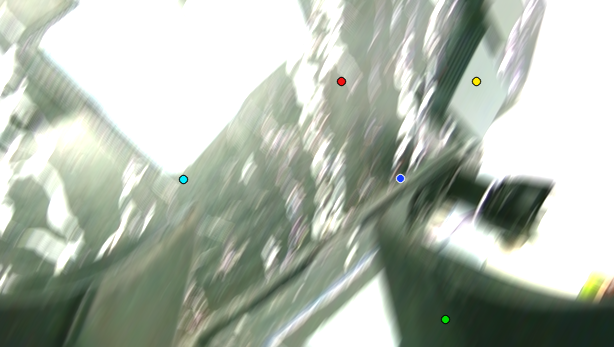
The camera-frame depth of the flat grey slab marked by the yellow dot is 45.7 centimeters.
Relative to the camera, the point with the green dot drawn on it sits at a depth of 8.3 centimeters.
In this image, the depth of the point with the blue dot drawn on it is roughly 47.3 centimeters.
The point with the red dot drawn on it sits 32.2 centimeters from the camera.
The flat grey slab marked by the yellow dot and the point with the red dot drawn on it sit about 22.9 centimeters from each other.
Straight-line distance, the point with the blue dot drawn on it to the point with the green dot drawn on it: 40.1 centimeters.
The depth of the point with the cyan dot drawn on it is 24.9 centimeters.
